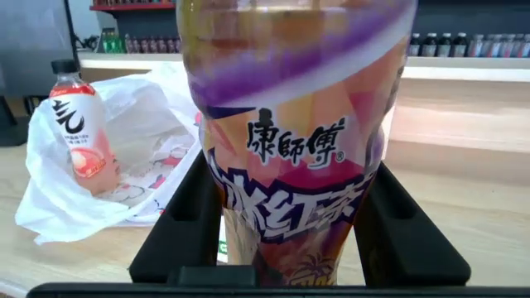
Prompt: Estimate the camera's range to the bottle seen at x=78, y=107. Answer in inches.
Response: 14.8 inches.

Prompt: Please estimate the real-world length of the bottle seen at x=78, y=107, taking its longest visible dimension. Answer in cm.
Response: 20.0 centimeters.

